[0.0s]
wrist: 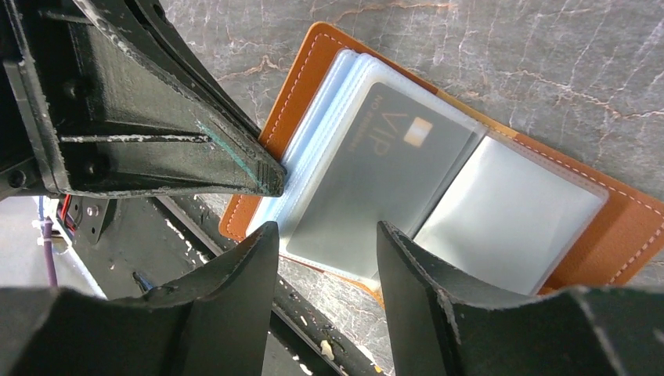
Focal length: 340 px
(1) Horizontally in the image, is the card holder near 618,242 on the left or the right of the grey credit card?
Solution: Right
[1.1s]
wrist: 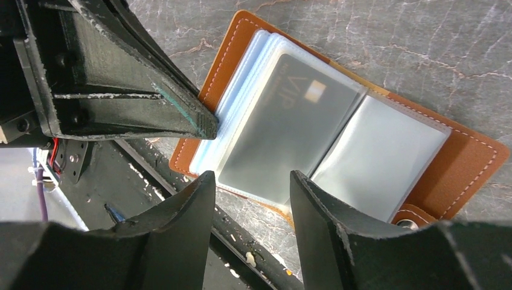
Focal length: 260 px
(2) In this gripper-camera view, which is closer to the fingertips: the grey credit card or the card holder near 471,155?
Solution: The grey credit card
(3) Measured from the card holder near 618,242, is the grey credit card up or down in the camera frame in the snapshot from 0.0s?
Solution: Up
